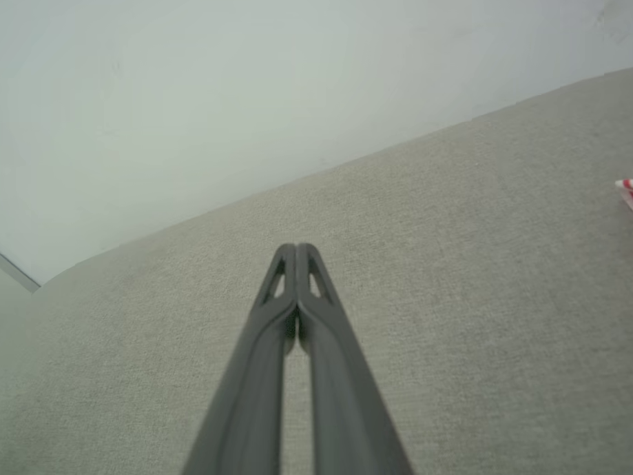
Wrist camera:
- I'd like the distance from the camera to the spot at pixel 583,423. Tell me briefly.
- Approximately 16.4 centimetres.
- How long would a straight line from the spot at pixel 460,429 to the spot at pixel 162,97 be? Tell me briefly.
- It comes to 65.8 centimetres.
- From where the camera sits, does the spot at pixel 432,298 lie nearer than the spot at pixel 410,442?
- nope
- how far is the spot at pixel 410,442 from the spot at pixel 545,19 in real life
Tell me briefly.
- Straight line: 60.1 centimetres.
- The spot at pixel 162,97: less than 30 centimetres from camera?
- nope
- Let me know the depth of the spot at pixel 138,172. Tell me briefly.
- I'd say 69.5 centimetres.
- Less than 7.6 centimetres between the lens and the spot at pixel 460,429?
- nope
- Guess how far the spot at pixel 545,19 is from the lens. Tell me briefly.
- 49.3 centimetres.
